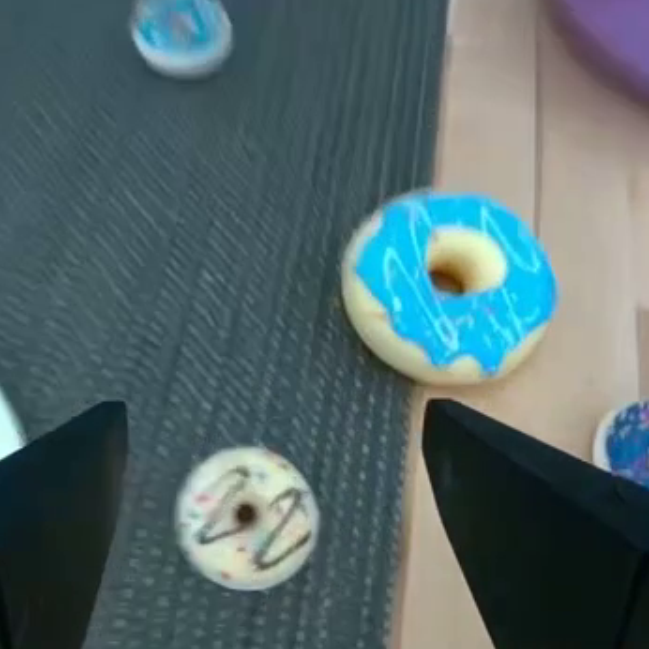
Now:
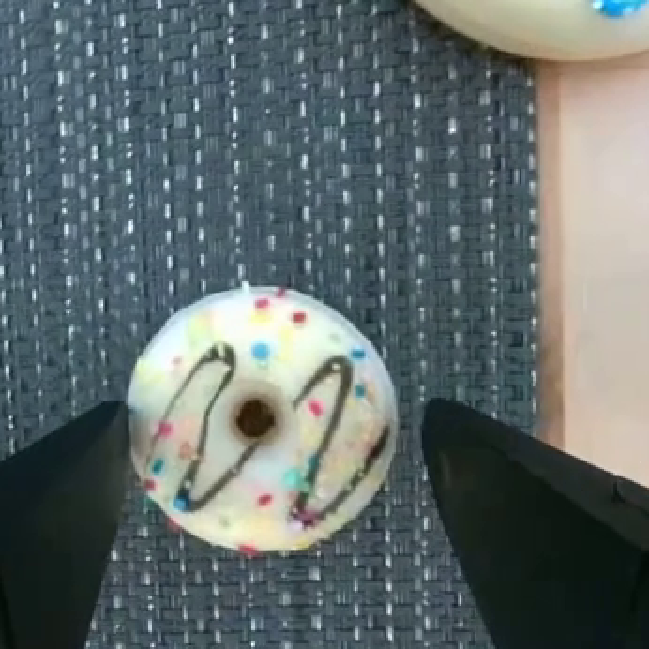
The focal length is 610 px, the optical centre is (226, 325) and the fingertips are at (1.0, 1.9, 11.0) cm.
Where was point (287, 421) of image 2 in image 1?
[262, 515]
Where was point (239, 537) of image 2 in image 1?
[223, 564]
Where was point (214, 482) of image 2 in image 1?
[219, 533]
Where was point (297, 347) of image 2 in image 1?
[278, 479]
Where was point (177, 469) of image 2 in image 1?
[202, 521]
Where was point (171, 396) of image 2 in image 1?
[218, 486]
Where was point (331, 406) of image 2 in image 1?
[286, 511]
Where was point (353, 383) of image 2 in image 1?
[299, 503]
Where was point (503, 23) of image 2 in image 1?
[394, 356]
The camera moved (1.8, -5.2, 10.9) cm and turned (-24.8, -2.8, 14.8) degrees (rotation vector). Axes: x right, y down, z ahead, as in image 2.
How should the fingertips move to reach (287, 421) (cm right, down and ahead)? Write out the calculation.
Same point in image 1: (262, 515)
Lens distortion: small
Without the rotation = (262, 515) rotated by (24.8, 2.8, -14.8) degrees = (303, 229)
Parallax in y = 229 − 421 = -192 px
Pixels from centre = 229 − 325 = -96 px
Depth = (focal length × move down − pixels from centre × move ahead) ÷ parallax = (610 × (-5.2) − (-96) × 10.9) ÷ (-192) = (-3172 − (-1046.4)) ÷ (-192) = -2125.6 ÷ (-192) = 11.1 cm
Right of the camera = (x − centre x) × depth ÷ focal length = (287 − 226) × 11.1 ÷ 610 = 1.1 cm
Down from the camera = (y − centre y) × depth ÷ focal length = (421 − 325) × 11.1 ÷ 610 = 1.7 cm
Offset = (right, down, depth) − fingertips = (1.1, 1.7, 11.1) − (1.0, 1.9, 11.0) = (0.1, -0.2, 0.1) cm
Would closing now pinch that exact spot? yes
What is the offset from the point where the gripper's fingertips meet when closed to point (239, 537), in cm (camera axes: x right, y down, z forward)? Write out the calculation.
Same point in image 1: (223, 564)
Lens distortion: small
Without the rotation = (223, 564) rotated by (24.8, 2.8, -14.8) degrees = (276, 281)
Parallax in y = 281 − 537 = -256 px
Pixels from centre = 281 − 325 = -44 px
Depth = (focal length × move down − pixels from centre × move ahead) ÷ parallax = (610 × (-5.2) − (-44) × 10.9) ÷ (-256) = (-3172 − (-479.6)) ÷ (-256) = -2692.4 ÷ (-256) = 10.5 cm
Right of the camera = (x − centre x) × depth ÷ focal length = (239 − 226) × 10.5 ÷ 610 = 0.2 cm
Down from the camera = (y − centre y) × depth ÷ focal length = (537 − 325) × 10.5 ÷ 610 = 3.6 cm
Offset = (right, down, depth) − fingertips = (0.2, 3.6, 10.5) − (1.0, 1.9, 11.0) = (-0.8, 1.7, -0.5) cm
Would closing now pinch that exact spot? maybe
